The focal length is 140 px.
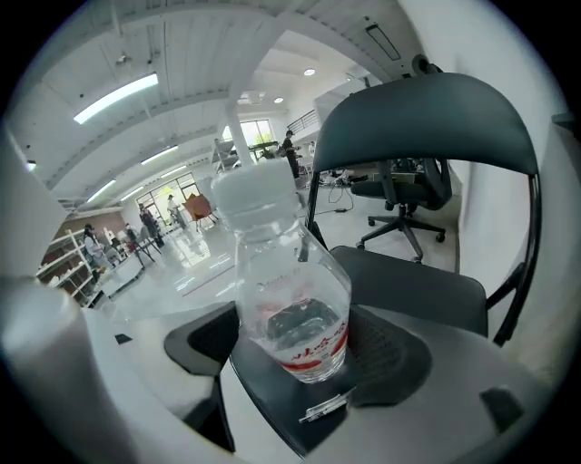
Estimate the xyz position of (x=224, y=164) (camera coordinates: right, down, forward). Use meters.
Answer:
(-1.672, -1.775, 3.039)

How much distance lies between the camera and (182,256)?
6.440 ft

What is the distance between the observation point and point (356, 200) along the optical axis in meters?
1.445

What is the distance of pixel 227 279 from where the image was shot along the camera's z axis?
1.145 meters

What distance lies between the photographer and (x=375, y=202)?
125.2cm

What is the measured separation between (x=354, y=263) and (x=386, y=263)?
0.248 feet

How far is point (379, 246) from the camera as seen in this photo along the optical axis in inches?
34.20

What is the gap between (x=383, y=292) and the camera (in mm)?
218

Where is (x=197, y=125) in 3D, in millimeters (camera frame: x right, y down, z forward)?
(-2480, -2904, 2630)

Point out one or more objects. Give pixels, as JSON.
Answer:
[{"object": "bottle", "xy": [291, 281]}]

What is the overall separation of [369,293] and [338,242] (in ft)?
2.970

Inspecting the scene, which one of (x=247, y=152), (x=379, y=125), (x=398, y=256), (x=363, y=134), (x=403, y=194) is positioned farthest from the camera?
(x=247, y=152)

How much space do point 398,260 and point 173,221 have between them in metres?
5.320

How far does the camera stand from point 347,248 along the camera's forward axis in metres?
0.372

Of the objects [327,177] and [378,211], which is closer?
[378,211]

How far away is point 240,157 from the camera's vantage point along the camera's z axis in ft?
9.077

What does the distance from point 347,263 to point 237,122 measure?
3639mm

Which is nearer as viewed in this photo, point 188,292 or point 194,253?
point 188,292
